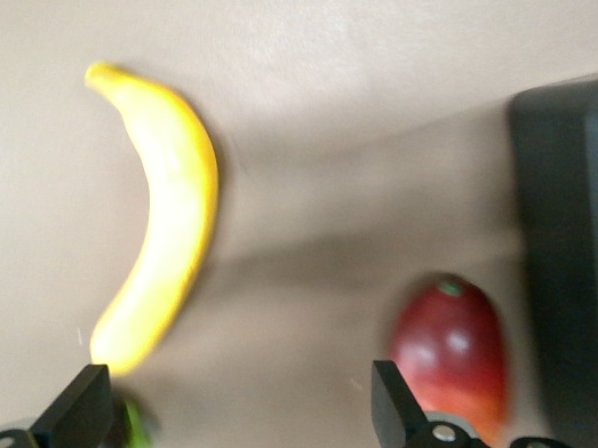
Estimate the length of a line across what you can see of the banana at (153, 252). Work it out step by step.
Real size ≈ 15.5 cm
Endpoints: (151, 81), (155, 345)
Apparent size = √((155 - 151)² + (345 - 81)²) = 264 px
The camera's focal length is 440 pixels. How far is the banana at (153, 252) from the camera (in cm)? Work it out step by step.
Distance from the camera = focal length · real size / apparent size = 440 · 15.5 / 264 = 25.8 cm
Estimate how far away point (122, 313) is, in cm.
25.7
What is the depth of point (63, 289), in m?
0.30
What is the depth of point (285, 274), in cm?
27.7
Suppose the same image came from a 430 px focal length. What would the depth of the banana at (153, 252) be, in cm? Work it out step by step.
Distance from the camera = focal length · real size / apparent size = 430 · 15.5 / 264 = 25.2 cm
